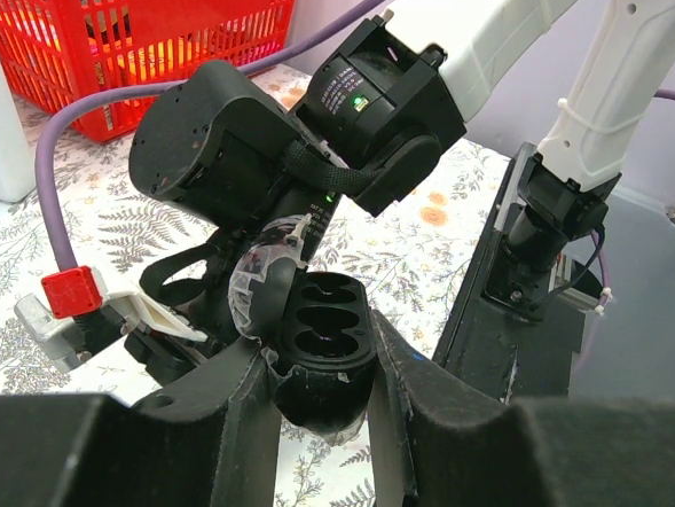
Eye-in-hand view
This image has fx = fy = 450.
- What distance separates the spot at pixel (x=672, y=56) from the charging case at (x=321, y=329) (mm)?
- The distance is about 384 millimeters.
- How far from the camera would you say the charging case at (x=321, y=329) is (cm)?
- The charging case at (x=321, y=329) sits about 11.7 centimeters away.
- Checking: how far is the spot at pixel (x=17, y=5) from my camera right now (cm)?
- 45.0 centimeters, roughly.
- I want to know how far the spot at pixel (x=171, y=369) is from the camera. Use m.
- I'd say 0.227 meters.
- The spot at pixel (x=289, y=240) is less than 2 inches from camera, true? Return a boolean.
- false
